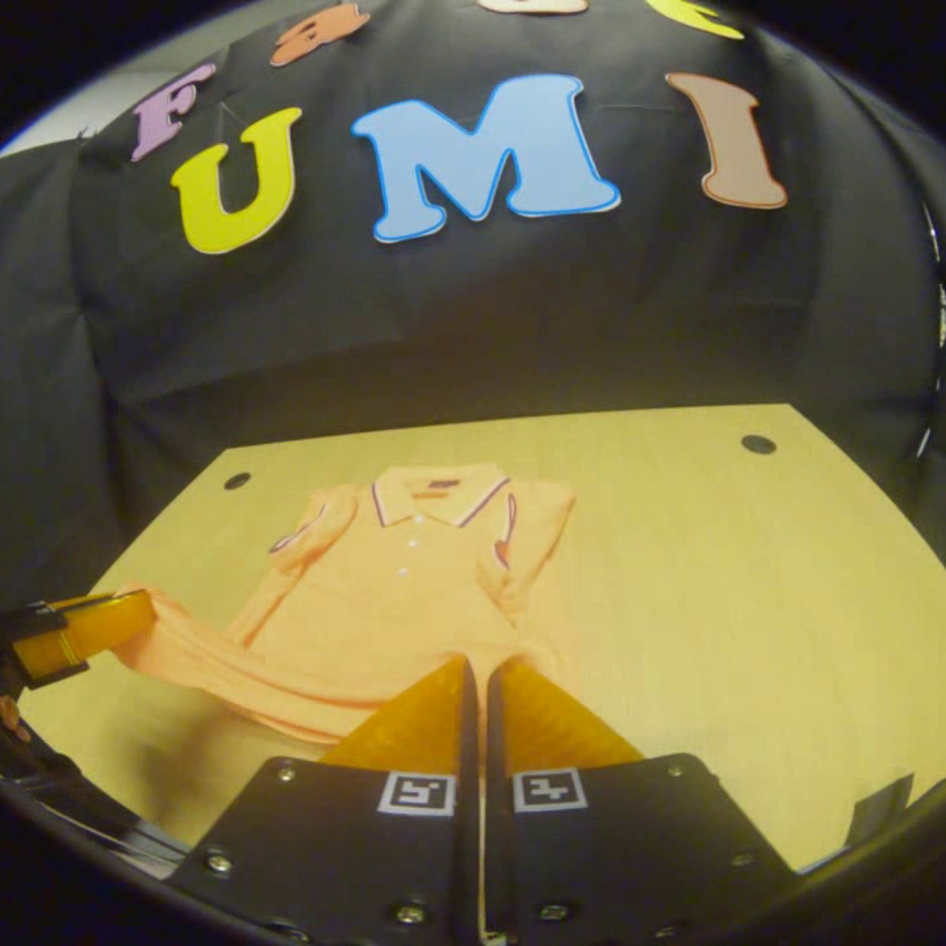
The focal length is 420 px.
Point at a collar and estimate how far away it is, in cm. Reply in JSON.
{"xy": [472, 484], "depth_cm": 50.3}
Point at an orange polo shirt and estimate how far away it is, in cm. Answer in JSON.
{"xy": [414, 553], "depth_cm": 42.3}
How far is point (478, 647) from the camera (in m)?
0.31
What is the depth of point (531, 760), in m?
0.08
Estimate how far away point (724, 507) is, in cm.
40.8
